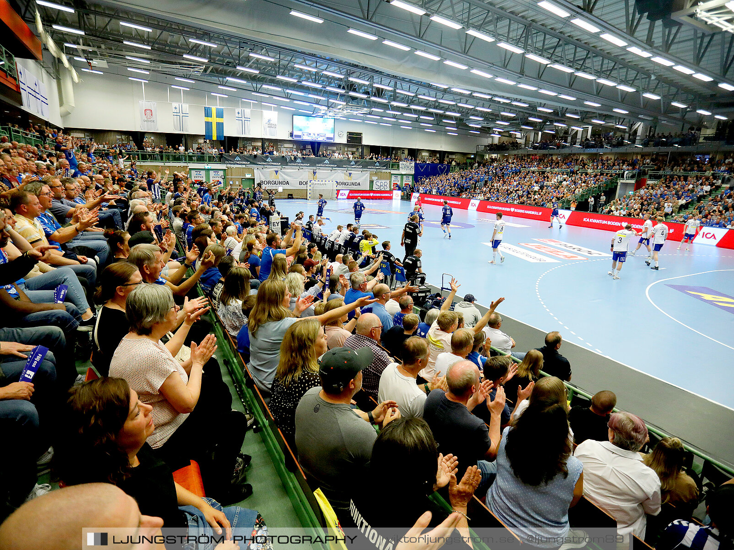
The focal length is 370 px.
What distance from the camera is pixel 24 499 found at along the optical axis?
73.4 inches

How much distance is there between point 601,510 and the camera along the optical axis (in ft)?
7.21

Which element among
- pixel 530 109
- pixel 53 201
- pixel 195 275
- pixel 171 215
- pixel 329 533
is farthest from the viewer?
pixel 530 109

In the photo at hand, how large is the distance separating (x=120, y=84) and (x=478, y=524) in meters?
34.9

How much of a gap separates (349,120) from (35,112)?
96.9ft

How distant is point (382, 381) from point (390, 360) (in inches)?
16.5

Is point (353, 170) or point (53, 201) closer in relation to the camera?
point (53, 201)

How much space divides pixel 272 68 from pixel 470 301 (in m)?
23.0

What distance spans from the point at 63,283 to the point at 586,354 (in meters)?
7.40

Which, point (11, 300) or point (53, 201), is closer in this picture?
point (11, 300)

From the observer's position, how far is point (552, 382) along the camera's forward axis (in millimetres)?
2700

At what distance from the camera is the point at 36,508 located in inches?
30.8

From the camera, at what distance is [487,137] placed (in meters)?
49.3

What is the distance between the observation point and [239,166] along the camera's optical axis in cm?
3192

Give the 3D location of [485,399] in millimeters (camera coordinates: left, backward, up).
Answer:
(-901, -2878, -955)

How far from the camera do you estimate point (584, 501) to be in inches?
87.6

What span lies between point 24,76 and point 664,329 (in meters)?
21.1

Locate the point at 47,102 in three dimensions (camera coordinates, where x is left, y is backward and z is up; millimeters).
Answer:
(15771, -17915, 8526)

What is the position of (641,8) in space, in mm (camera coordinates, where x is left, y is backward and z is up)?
(-7384, -10246, 7219)

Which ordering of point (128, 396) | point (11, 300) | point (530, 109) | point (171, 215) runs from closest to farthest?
point (128, 396)
point (11, 300)
point (171, 215)
point (530, 109)

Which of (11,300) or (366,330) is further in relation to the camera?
(366,330)

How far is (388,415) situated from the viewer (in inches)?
87.5

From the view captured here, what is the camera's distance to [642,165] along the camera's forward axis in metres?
29.9
